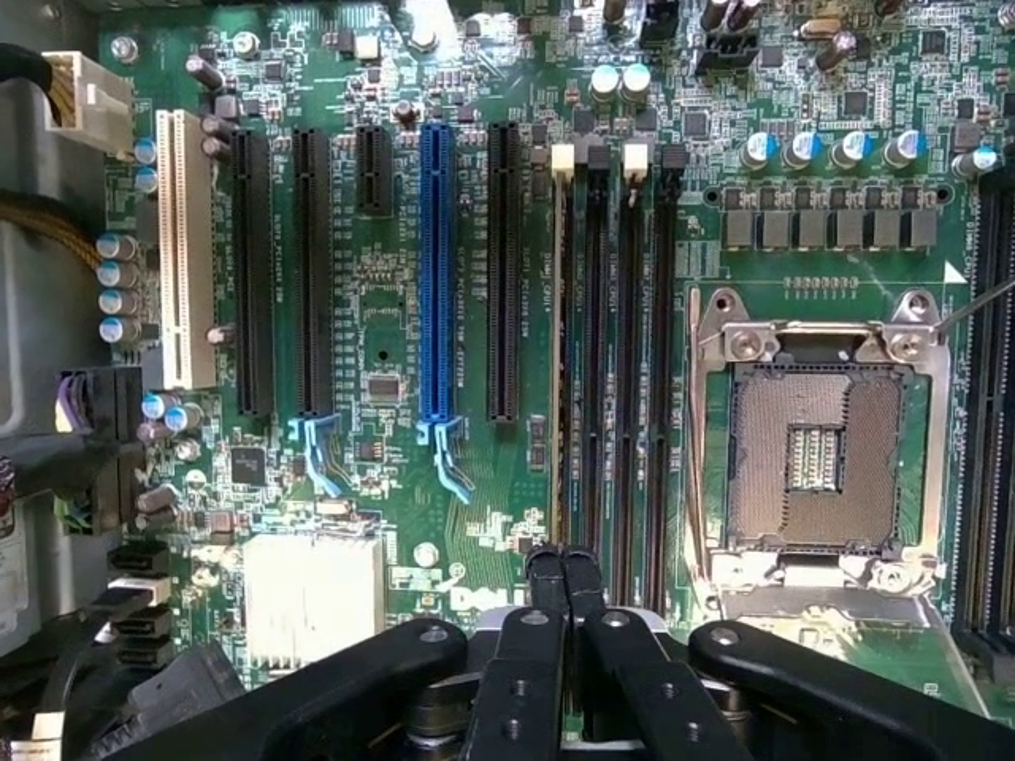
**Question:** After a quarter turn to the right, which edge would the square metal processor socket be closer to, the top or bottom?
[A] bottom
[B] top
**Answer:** [A]

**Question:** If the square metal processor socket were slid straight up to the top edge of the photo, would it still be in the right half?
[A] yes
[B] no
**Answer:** [A]

